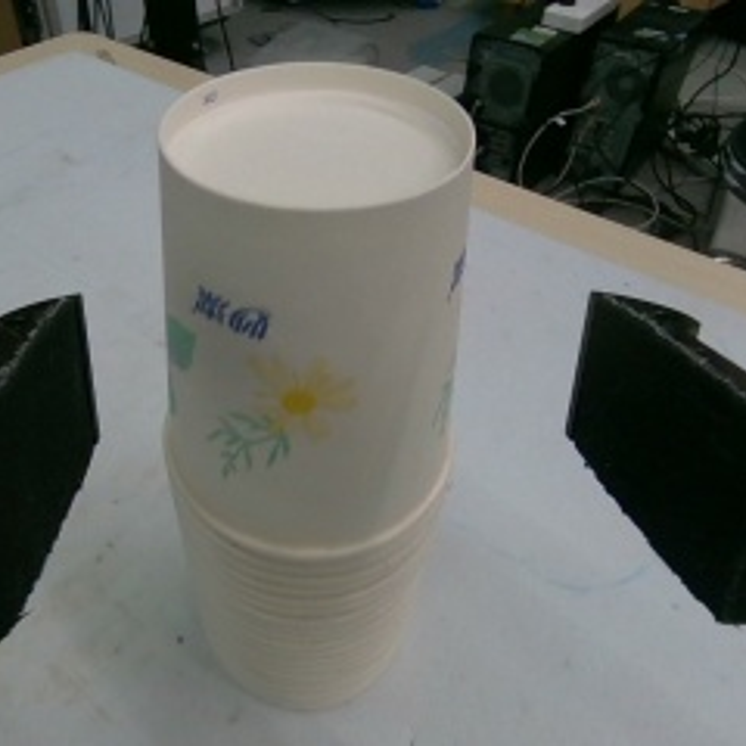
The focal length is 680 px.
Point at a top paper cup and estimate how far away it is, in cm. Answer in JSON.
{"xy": [315, 150], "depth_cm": 11.3}
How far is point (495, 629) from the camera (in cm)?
23.2
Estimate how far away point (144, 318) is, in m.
0.351
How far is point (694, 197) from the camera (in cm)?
162.7
